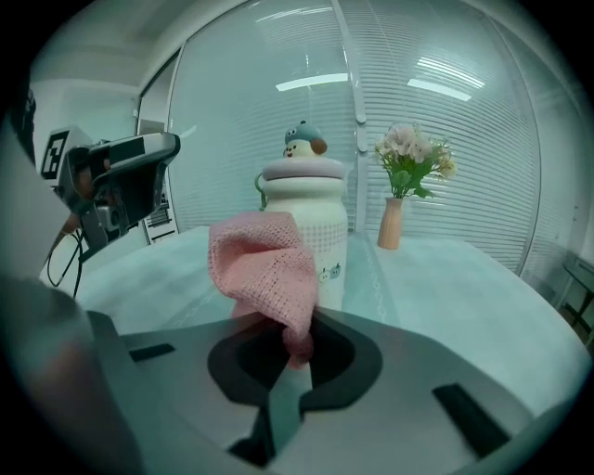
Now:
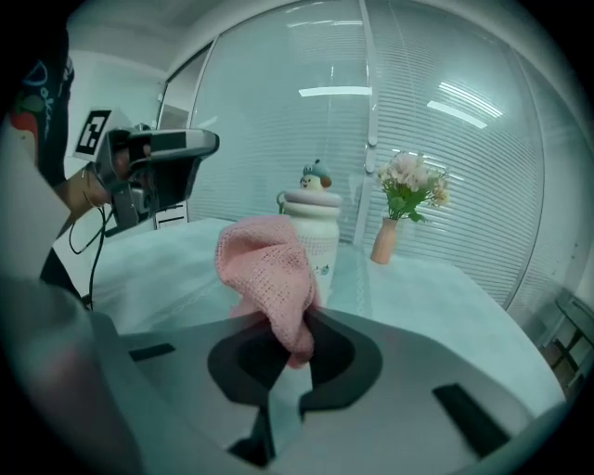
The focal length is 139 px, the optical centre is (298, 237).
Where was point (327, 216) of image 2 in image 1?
[326, 192]
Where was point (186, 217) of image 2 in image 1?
[176, 229]
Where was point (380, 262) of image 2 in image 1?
[389, 247]
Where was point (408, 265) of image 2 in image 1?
[419, 247]
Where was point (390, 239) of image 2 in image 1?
[396, 221]
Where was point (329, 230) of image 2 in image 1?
[333, 212]
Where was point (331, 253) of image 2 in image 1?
[340, 241]
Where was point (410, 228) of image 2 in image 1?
[414, 207]
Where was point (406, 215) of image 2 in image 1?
[412, 192]
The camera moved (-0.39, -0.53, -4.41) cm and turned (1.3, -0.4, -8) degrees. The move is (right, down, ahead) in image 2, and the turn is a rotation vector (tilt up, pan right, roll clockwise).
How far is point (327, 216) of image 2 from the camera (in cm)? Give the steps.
In image 1: (326, 192)
Lens distortion: small
With the camera's turn undone = (326, 192) rotated by (-1.3, 0.4, 8) degrees = (333, 200)
Parallax in y = 200 − 216 = -16 px
Pixels from centre = 200 − 237 = -37 px
Depth = (focal length × move down − pixels from centre × move ahead) / parallax = (139 × (-0.53) − (-37) × (-4.41)) / (-16) = (-73.67 − 163.17) / (-16) = -236.84 / (-16) = 14.8 cm
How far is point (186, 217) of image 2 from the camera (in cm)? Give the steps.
In image 1: (176, 229)
Lens distortion: too large to triangulate
Estimated depth ≈ 88.4 cm
